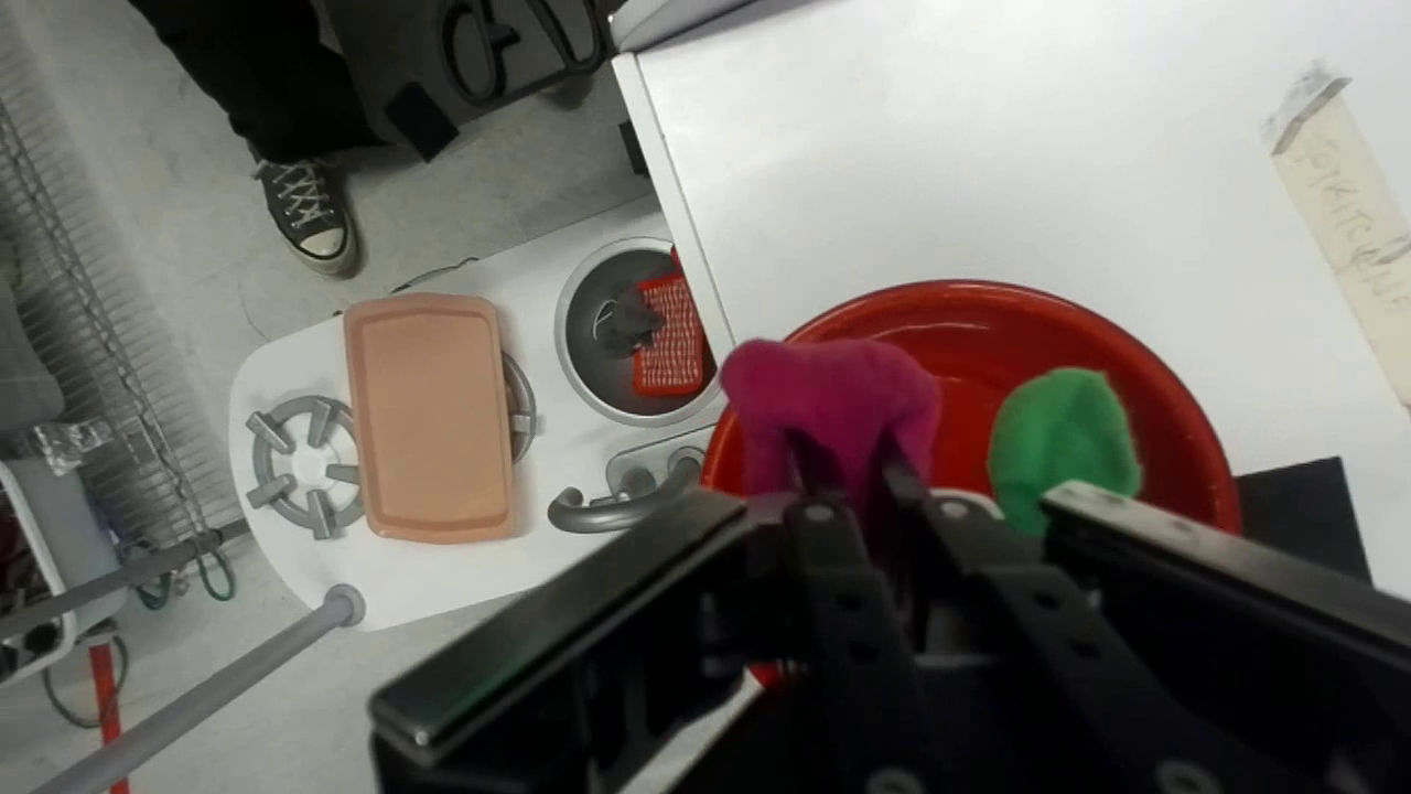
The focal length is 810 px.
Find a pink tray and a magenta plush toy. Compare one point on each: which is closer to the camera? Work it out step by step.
Pink tray: at (435, 419), depth: about 73.3 cm
Magenta plush toy: at (838, 387), depth: about 17.3 cm
Depths: 17.3 < 73.3
Answer: magenta plush toy
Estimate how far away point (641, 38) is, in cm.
29.4
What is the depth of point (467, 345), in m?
0.716
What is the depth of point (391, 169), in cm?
118.6
